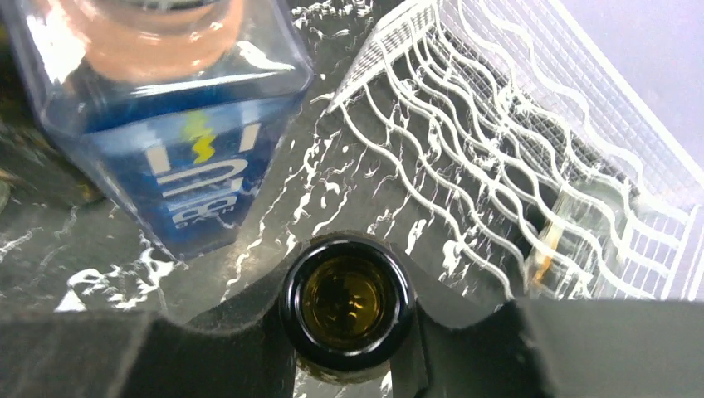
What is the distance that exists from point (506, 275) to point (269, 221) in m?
0.29

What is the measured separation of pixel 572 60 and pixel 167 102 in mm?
451

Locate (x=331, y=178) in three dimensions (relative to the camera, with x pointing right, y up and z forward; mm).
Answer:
(-23, 26, 388)

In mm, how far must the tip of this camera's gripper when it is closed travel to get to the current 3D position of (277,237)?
215

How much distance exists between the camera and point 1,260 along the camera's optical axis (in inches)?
10.64

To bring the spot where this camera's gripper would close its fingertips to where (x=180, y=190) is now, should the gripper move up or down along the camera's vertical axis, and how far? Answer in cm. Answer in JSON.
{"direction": "up", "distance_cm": 2.3}

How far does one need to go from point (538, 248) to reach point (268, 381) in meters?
0.44

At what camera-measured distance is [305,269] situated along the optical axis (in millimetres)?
101

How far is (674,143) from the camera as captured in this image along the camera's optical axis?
0.38 metres

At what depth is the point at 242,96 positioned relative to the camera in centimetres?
8.7

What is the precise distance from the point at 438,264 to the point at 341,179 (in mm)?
147

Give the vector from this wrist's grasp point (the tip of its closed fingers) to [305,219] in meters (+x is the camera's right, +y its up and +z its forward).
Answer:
(-0.046, 0.002, 0.217)

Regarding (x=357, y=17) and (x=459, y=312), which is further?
(x=357, y=17)

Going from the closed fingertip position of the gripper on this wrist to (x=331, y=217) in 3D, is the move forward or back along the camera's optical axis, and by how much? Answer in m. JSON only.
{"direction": "forward", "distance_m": 0.228}

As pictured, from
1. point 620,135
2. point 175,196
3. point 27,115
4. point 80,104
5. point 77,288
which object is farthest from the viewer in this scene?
point 620,135

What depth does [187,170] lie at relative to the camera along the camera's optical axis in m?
0.11

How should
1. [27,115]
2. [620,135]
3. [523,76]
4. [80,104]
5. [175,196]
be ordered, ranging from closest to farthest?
[80,104], [175,196], [27,115], [620,135], [523,76]

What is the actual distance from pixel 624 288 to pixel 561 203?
126 millimetres

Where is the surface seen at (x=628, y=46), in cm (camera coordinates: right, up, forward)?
(33.2, 18.8, 42.9)

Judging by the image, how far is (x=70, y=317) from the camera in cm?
3.3

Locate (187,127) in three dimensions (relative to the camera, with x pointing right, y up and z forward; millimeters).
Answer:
(-40, 18, 87)

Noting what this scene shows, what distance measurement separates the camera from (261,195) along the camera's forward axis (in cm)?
35.5

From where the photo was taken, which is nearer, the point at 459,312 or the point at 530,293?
the point at 459,312

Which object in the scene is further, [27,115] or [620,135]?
[620,135]

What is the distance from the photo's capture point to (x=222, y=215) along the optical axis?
187 millimetres

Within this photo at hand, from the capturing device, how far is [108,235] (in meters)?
0.30

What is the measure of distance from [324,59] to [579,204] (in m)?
0.36
